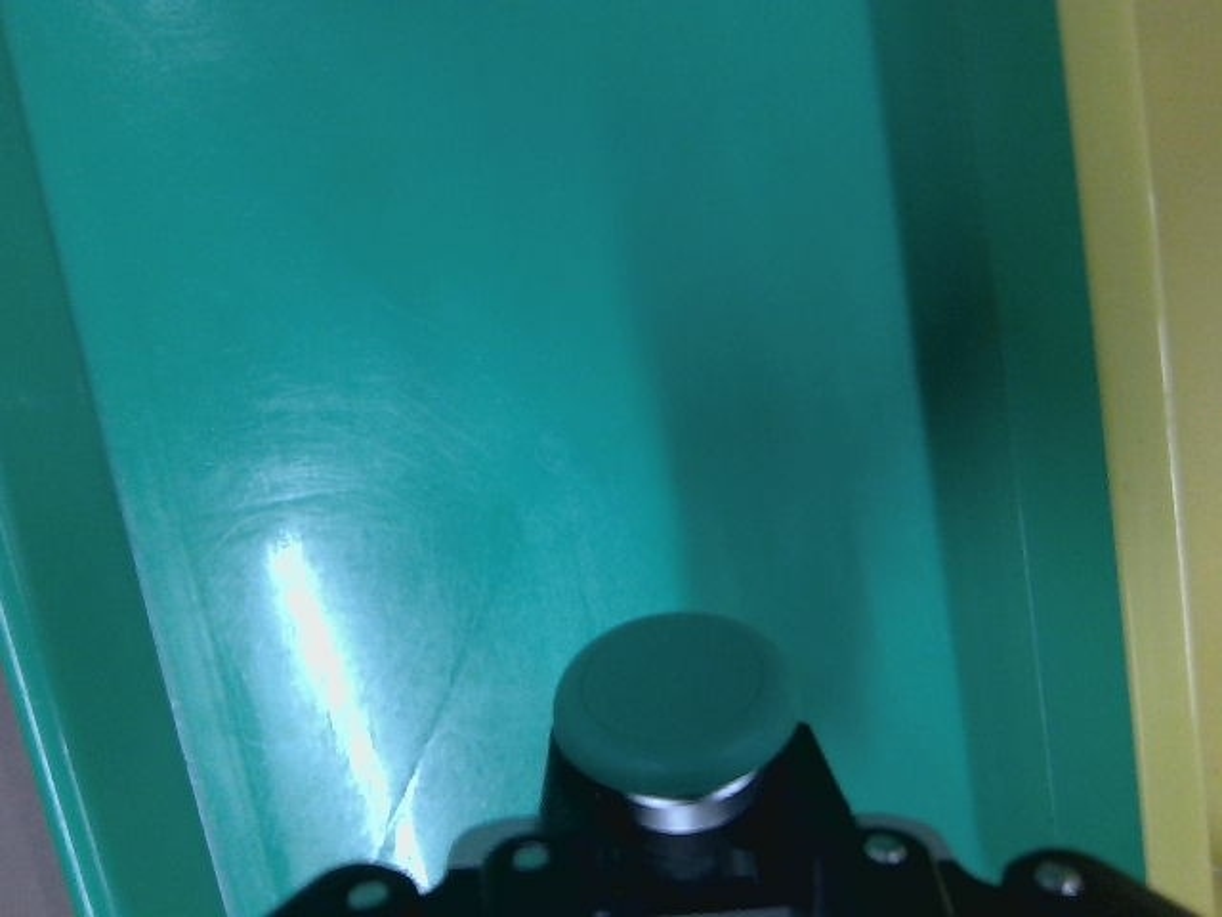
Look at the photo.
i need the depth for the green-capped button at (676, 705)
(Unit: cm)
14.5
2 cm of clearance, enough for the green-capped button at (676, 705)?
nope
